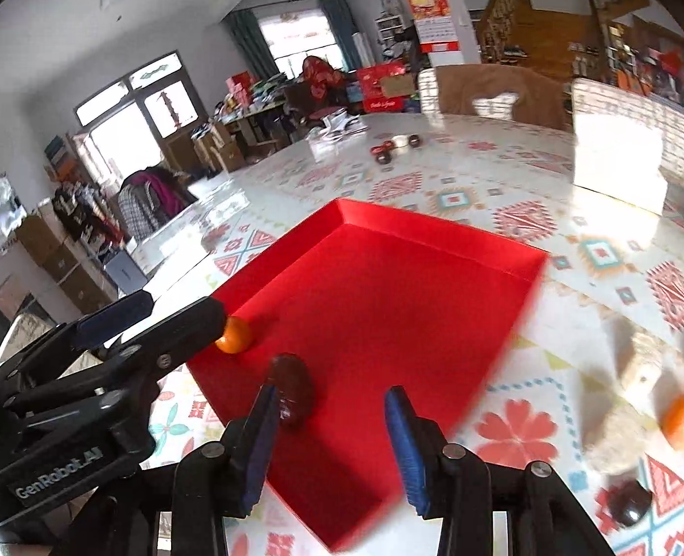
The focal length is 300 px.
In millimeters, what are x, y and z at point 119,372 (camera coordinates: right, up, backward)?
(-65, -25, -67)

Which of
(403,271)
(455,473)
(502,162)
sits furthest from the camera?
(502,162)

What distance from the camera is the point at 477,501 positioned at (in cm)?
4.9

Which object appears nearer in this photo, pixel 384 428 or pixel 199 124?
pixel 384 428

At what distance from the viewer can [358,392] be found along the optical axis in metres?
0.186

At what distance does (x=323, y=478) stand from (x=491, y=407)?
10.9 centimetres

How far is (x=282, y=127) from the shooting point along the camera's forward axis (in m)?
3.504

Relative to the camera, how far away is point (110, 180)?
3.458 m

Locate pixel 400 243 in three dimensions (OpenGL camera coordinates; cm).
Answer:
(5.7, 3.5, -29.5)

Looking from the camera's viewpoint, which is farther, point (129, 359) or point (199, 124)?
point (199, 124)

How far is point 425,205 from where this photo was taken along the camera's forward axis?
1.128 ft

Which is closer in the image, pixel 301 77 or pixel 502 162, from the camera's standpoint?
pixel 502 162

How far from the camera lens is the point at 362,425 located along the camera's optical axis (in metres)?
0.167

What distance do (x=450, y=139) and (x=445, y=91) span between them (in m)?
0.460

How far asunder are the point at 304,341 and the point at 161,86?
5489 millimetres

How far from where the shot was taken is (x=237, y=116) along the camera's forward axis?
3742 millimetres

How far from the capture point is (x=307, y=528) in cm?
10.1

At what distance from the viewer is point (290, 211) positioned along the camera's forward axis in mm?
436

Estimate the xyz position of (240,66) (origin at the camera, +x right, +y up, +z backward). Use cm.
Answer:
(-170.9, 381.3, -415.8)

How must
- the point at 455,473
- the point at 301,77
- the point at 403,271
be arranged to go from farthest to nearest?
the point at 301,77, the point at 403,271, the point at 455,473

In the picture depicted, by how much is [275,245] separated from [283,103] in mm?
3599

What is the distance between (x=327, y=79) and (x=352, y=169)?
3.286m

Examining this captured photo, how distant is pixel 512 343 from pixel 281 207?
1.264 ft
